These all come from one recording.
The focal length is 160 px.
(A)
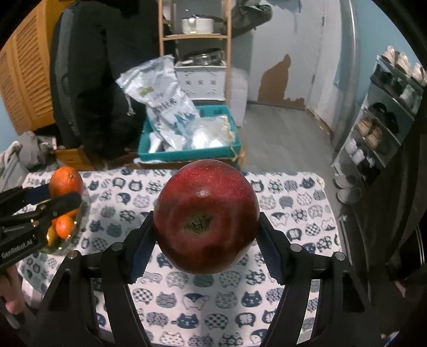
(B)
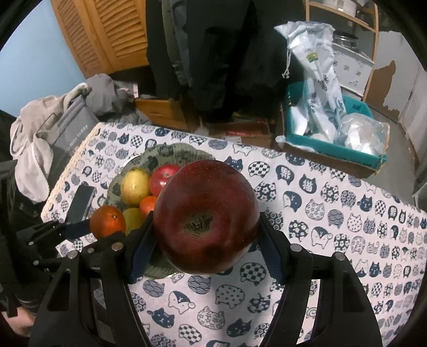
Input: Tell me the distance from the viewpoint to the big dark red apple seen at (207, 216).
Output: about 0.079 metres
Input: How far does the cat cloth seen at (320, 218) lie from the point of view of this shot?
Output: about 0.229 metres
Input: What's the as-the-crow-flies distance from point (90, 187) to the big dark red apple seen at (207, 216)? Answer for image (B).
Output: about 0.412 metres
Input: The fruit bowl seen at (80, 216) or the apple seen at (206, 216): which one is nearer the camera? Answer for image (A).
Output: the apple
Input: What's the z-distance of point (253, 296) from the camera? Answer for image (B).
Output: about 0.178 metres
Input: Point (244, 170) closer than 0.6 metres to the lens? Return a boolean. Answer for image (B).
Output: true
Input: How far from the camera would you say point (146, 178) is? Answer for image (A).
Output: about 0.411 metres
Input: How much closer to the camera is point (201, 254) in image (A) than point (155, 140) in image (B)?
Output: 0.302 metres
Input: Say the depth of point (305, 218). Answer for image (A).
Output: about 0.332 metres
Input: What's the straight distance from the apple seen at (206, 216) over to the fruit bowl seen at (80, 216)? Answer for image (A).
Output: about 0.447 metres
